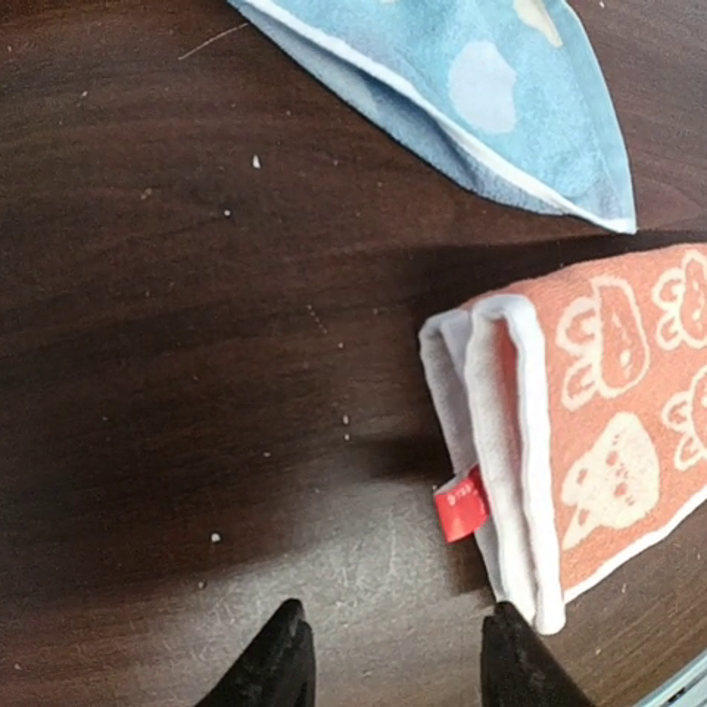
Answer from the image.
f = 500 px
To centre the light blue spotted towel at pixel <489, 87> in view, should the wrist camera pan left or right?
right

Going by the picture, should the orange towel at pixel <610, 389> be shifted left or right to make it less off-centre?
left

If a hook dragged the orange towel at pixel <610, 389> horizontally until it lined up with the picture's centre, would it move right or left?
left

